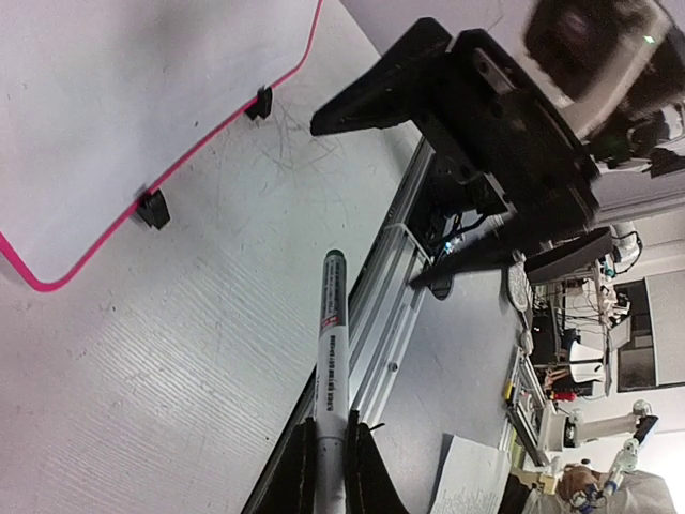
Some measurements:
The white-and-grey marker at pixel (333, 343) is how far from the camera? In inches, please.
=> I'd say 4.5 inches.
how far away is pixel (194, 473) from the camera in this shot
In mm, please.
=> 236 millimeters or so.
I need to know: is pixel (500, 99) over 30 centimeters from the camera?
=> No.
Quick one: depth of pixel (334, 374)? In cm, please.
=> 10.3 centimeters, roughly.
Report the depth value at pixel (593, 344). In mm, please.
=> The depth is 3473 millimeters.
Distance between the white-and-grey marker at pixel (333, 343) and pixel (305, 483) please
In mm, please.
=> 50 millimeters
